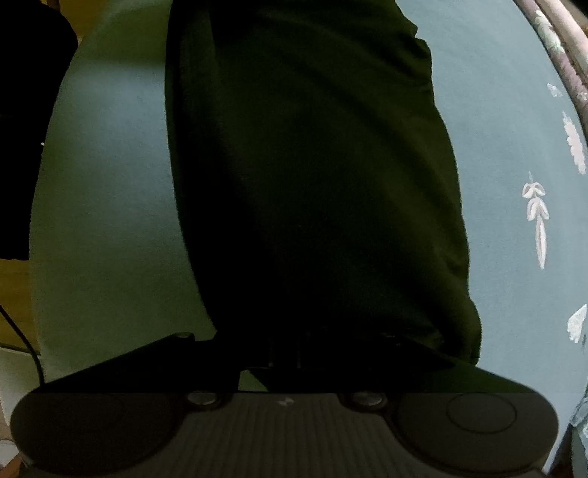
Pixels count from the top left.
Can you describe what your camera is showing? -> A dark piece of fabric lies on a blue-grey sheet with white leaf-like patterns, with my black gripper at the bottom of the view.
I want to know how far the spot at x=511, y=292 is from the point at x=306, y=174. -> 10.2 in
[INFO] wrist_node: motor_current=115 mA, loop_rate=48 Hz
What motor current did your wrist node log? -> 115 mA
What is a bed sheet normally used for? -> Covering a mattress
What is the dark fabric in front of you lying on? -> It is lying on a blue-grey sheet with a white leaf-like pattern.
